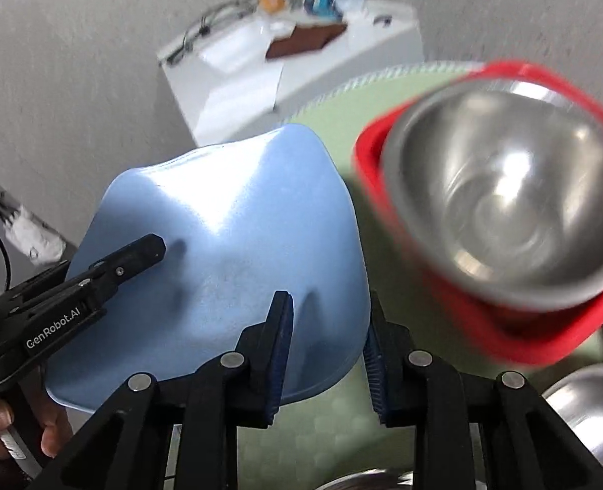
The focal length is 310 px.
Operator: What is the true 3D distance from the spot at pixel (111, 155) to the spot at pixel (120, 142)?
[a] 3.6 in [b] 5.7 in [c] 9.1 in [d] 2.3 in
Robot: a
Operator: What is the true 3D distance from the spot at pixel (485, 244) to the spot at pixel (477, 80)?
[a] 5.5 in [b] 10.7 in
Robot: a
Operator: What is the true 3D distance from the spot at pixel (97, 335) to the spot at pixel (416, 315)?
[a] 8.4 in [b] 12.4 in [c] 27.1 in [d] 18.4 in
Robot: a
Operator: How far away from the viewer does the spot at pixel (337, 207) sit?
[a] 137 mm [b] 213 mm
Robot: a
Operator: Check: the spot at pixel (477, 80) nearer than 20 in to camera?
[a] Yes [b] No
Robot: a
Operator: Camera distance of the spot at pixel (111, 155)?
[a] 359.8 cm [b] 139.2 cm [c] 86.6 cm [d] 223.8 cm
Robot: b
